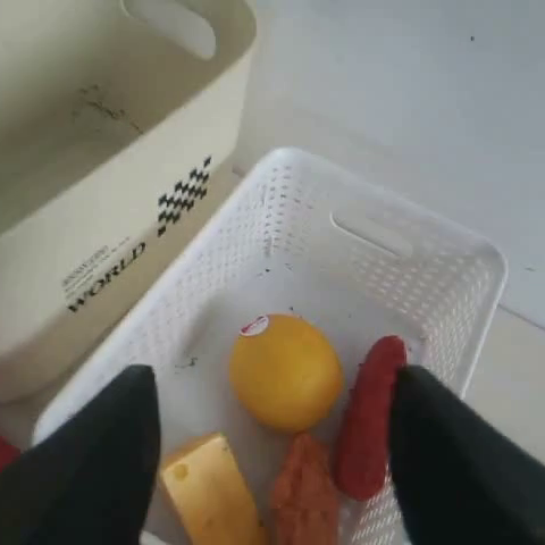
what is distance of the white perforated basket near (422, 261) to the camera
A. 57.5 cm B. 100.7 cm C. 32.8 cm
C. 32.8 cm
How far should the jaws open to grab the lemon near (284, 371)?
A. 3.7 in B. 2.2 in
B. 2.2 in
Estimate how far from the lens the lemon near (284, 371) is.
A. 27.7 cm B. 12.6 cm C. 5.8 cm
A. 27.7 cm
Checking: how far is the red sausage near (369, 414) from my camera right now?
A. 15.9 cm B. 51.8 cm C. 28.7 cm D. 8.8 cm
C. 28.7 cm
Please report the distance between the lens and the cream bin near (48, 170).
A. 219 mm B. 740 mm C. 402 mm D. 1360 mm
C. 402 mm
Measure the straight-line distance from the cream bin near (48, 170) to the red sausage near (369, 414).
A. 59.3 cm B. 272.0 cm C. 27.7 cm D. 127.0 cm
C. 27.7 cm
